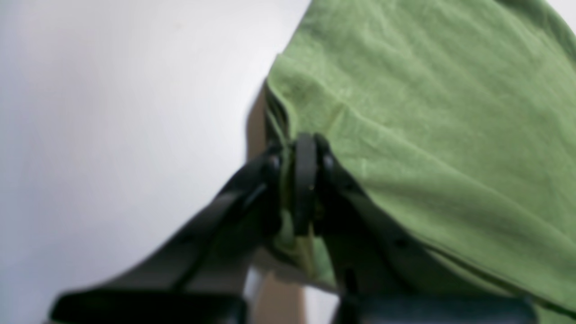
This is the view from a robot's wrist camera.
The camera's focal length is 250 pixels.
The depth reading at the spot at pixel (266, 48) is 0.146 m.
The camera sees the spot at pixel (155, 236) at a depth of 0.115 m.
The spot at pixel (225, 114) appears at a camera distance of 0.134 m.
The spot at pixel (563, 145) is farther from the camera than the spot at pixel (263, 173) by 0.107 m.
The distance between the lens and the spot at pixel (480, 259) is 0.160 m.
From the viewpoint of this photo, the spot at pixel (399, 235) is 0.066 m away.
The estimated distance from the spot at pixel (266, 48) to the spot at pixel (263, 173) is 0.091 m.
